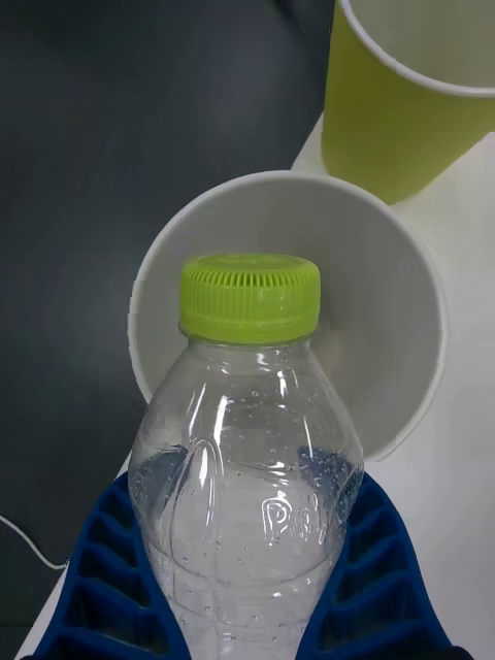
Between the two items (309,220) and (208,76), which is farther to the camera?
(208,76)

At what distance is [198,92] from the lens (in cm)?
116.9

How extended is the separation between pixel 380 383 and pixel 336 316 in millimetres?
130

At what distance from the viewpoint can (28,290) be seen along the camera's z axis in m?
1.229

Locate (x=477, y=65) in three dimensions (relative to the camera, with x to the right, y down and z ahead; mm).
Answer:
(227, -261, 394)

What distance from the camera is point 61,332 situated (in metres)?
1.219

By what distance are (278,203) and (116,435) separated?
1.076 metres

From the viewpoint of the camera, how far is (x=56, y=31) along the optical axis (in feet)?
4.120

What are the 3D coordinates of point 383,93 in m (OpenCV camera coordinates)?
(0.107, -0.186, 0.313)

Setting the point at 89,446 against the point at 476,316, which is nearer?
the point at 476,316

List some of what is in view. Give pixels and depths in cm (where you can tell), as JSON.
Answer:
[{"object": "green bin", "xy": [397, 112], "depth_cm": 32.6}, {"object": "table", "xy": [465, 485], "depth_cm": 46.5}, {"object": "gray bin", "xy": [413, 309], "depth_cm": 29.0}, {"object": "plastic bottle", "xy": [249, 485]}]

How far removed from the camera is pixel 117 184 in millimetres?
1200

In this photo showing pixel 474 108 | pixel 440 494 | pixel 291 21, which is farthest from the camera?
pixel 291 21

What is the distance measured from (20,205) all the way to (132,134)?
1.363ft

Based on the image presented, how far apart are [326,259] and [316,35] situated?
1082 mm

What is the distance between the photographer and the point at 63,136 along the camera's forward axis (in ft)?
4.034

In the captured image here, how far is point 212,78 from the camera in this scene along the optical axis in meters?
1.164

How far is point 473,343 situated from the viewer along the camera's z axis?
1.592 feet
